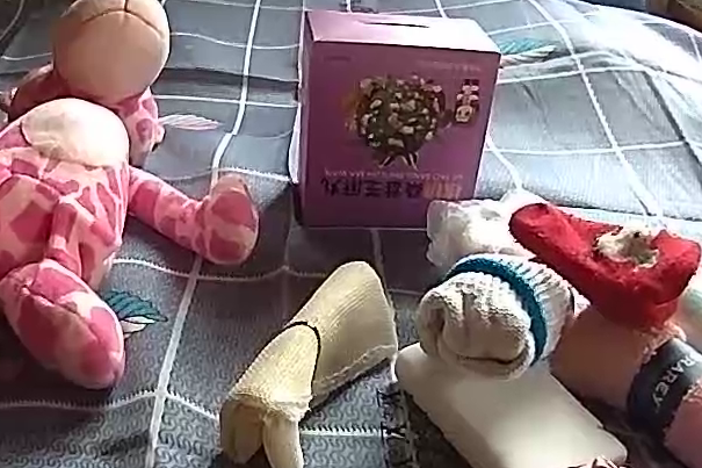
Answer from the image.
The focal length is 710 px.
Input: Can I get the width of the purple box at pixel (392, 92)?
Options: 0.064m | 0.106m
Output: 0.106m
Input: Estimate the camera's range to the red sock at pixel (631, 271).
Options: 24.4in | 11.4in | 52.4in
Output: 11.4in
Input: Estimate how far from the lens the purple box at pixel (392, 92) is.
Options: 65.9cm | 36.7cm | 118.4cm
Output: 36.7cm
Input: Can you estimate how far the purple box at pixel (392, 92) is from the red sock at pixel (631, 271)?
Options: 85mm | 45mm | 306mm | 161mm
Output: 161mm
